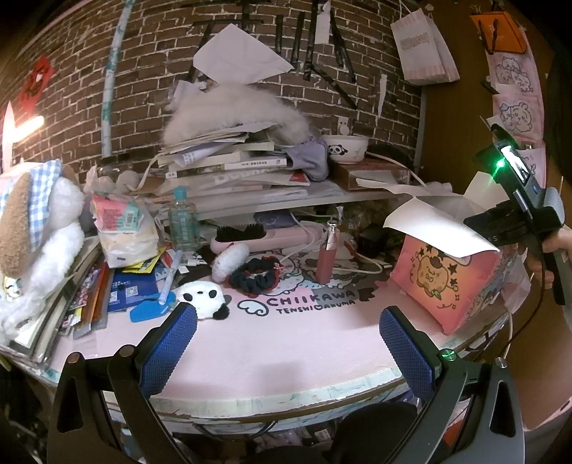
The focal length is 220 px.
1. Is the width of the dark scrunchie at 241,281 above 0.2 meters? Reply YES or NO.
NO
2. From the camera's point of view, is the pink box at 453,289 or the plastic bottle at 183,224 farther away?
the plastic bottle
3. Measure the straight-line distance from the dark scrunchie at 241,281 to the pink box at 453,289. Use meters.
0.275 meters
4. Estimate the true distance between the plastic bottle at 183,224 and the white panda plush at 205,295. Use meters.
0.171 meters
